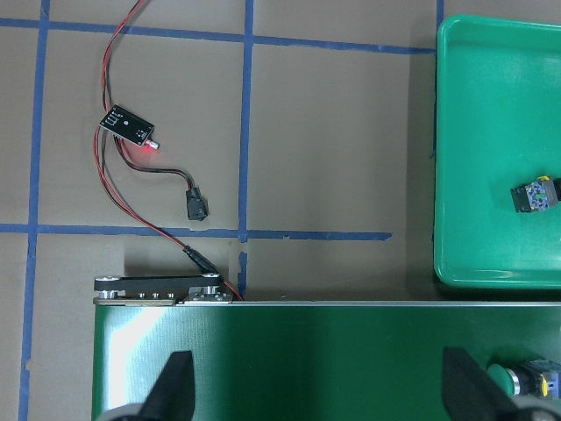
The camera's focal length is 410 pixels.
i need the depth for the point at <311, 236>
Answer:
498mm
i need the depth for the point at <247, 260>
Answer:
489mm
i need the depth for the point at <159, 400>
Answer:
113mm
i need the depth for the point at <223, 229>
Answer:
487mm
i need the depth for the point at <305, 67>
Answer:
506mm
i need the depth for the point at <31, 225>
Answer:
465mm
